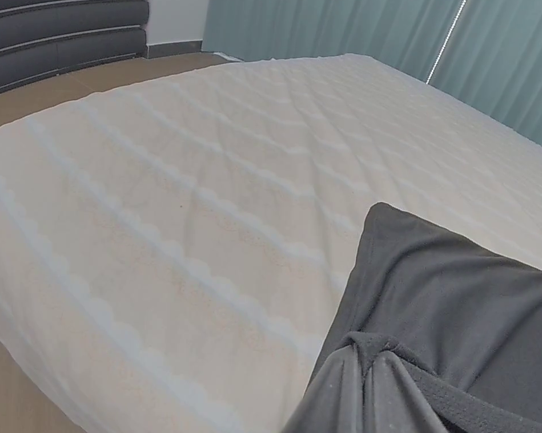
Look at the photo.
distance camera the spot at pixel <124, 47>
=> 167.6 centimeters
If I'm looking through this camera, how far away is the spot at pixel <167, 112>?
=> 43.7 centimeters
Is the spot at pixel <259, 355> nearer than 40 centimeters to the camera or not?
=> Yep
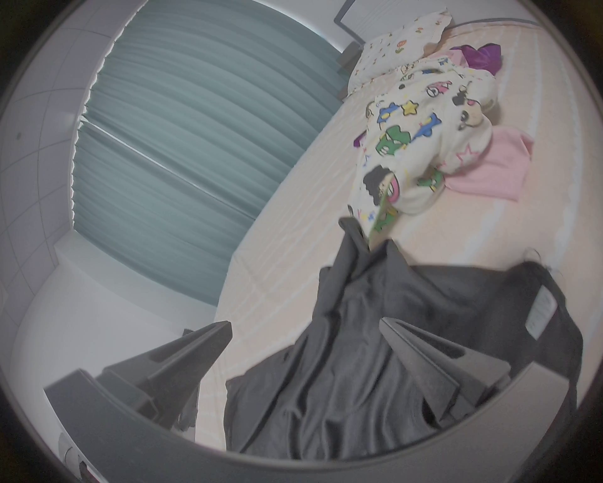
distance camera the spot at pixel <387, 166>
=> 16.0 centimeters
If I'm looking through this camera, how far away is the spot at pixel <265, 155>?
=> 128.3 centimeters
Is the spot at pixel <265, 143> nearer than 300 centimeters to the camera or not?
=> Yep
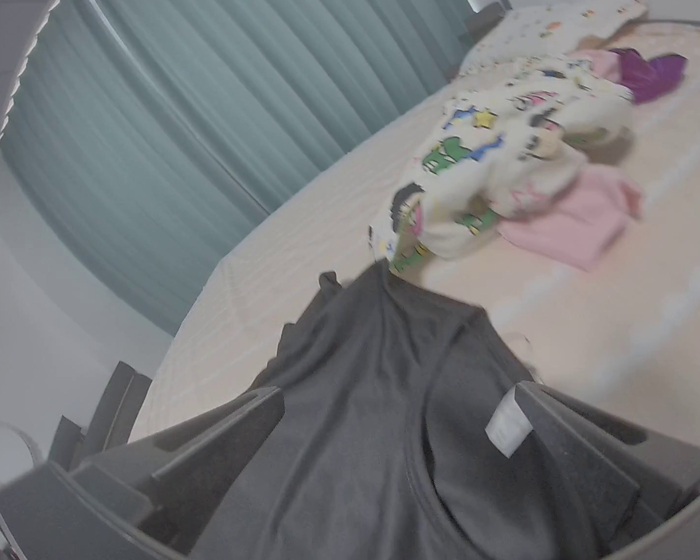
distance camera the spot at pixel <206, 91>
=> 111.5 centimeters
If I'm looking through this camera, how far away is the spot at pixel <336, 416>?
=> 19.1 centimeters
Is the spot at pixel <252, 142> nearer than 300 centimeters to the camera or not?
=> Yep
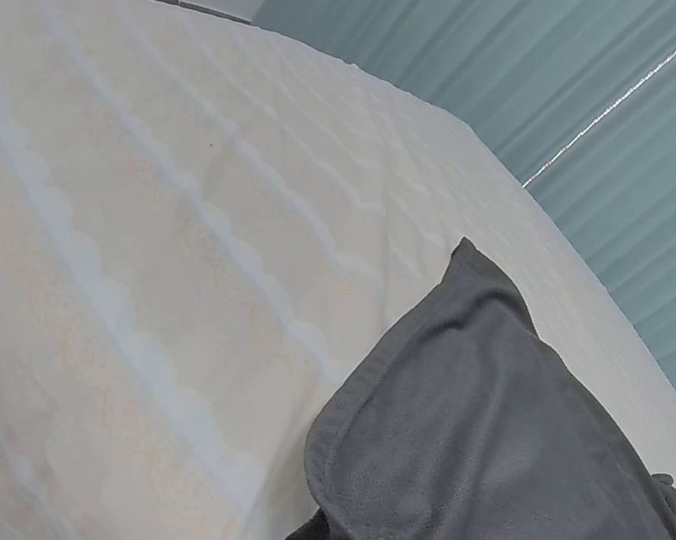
distance camera the spot at pixel <323, 299>
=> 22.7 centimeters
If I'm looking through this camera, how far away is the spot at pixel <252, 324>?
=> 18.5 centimeters
Is the spot at pixel <227, 448> nearer than 30 centimeters to the camera or not?
=> Yep
